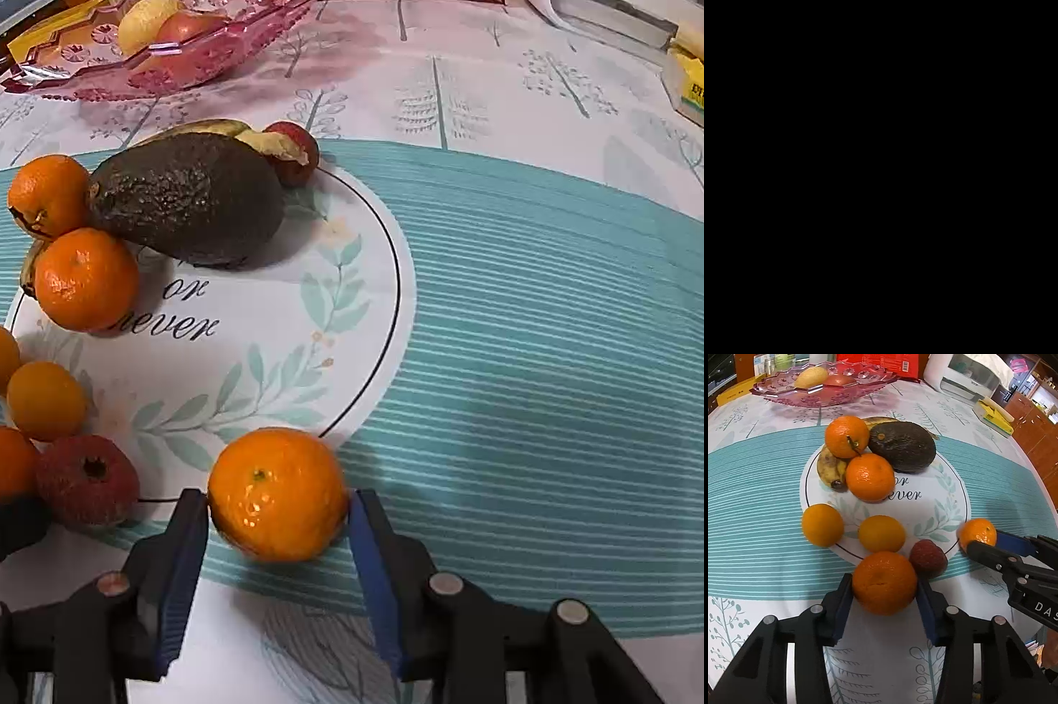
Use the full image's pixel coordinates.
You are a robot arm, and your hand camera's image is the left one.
Input: Can you tell me which is farther away, the spot at pixel <524, 278> or the mandarin at <278, 493>?
Output: the spot at pixel <524, 278>
Input: Compare the depth of the spot at pixel <380, 29> and the spot at pixel <296, 10>. Which is farther?
Output: the spot at pixel <380, 29>
Input: Please verify whether the lens is less than 0.2 metres from the spot at pixel <515, 405>. Write 1 for yes and 0 for no.
Output: 1
Input: Need depth of the spot at pixel <647, 467> from the camera. [m]
Output: approximately 0.140 metres
Input: Find the depth of the spot at pixel <151, 463>. [m]
Output: approximately 0.143 metres
Input: What's the camera's distance to the spot at pixel <260, 358>? [m]
Output: approximately 0.163 metres
